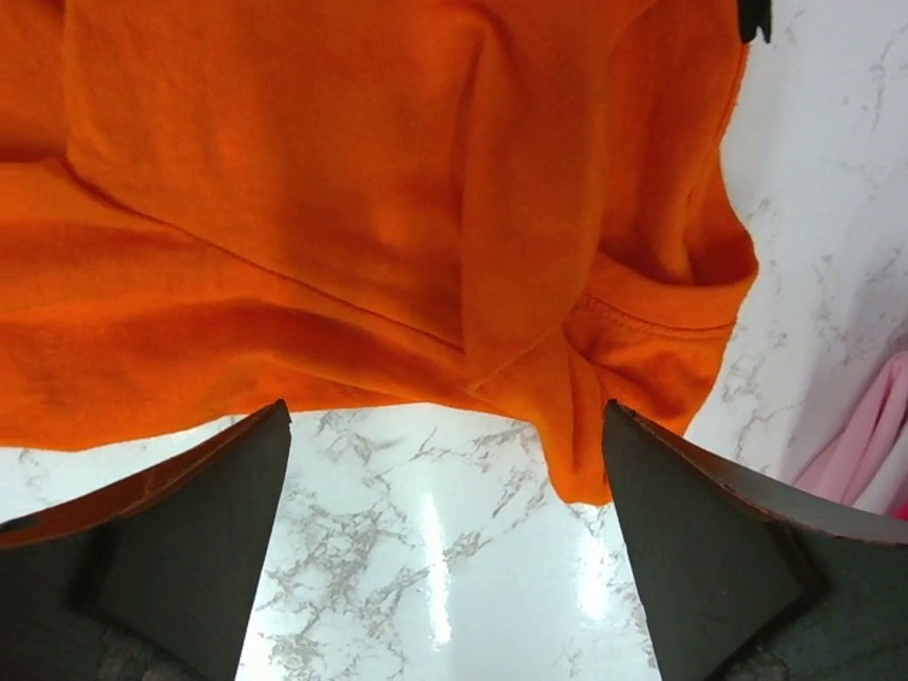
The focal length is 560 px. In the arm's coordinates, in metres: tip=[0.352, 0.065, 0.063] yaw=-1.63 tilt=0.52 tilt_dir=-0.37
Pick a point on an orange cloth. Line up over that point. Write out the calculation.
Orange cloth: at (332, 205)
Where the gripper would land: (425, 365)
Offset right in the image: about -0.025 m
Offset up in the image: about 0.053 m
Image right, in the arm's axes = (cos(yaw), sin(yaw)) = (cos(-1.63), sin(-1.63)) = (-0.059, -0.998)
Image up, in the arm's axes = (-sin(yaw), cos(yaw)) = (0.998, -0.059)
Move = offset right * image right + offset up * image up = -0.025 * (-0.059, -0.998) + 0.053 * (0.998, -0.059) = (0.054, 0.022) m
Goal = tip + move = (0.352, 0.065) + (0.054, 0.022) = (0.406, 0.087) m
Length of the move = sqrt(0.054^2 + 0.022^2) = 0.058 m
Lined up to begin with (within 0.02 m)? 0.058 >= 0.02, so no
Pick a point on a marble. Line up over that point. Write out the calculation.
Marble: at (430, 559)
Where the gripper would land: (425, 365)
Offset right in the image: about 0.003 m
Offset up in the image: about -0.099 m
Image right, in the arm's axes = (cos(yaw), sin(yaw)) = (cos(-1.63), sin(-1.63)) = (-0.059, -0.998)
Image up, in the arm's axes = (-sin(yaw), cos(yaw)) = (0.998, -0.059)
Move = offset right * image right + offset up * image up = 0.003 * (-0.059, -0.998) + (-0.099) * (0.998, -0.059) = (-0.099, 0.003) m
Goal = tip + move = (0.352, 0.065) + (-0.099, 0.003) = (0.253, 0.068) m
Length of the move = sqrt((-0.099)^2 + 0.003^2) = 0.099 m
Lined up to begin with (within 0.02 m)? 0.099 >= 0.02, so no
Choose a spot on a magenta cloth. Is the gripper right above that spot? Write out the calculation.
Magenta cloth: at (859, 471)
Where the gripper would land: (425, 365)
Offset right in the image: about 0.186 m
Offset up in the image: about -0.065 m
Image right, in the arm's axes = (cos(yaw), sin(yaw)) = (cos(-1.63), sin(-1.63)) = (-0.059, -0.998)
Image up, in the arm's axes = (-sin(yaw), cos(yaw)) = (0.998, -0.059)
Move = offset right * image right + offset up * image up = 0.186 * (-0.059, -0.998) + (-0.065) * (0.998, -0.059) = (-0.076, -0.182) m
Goal = tip + move = (0.352, 0.065) + (-0.076, -0.182) = (0.276, -0.117) m
Length of the move = sqrt((-0.076)^2 + (-0.182)^2) = 0.197 m
Lined up (within 0.02 m)? 0.197 >= 0.02, so no
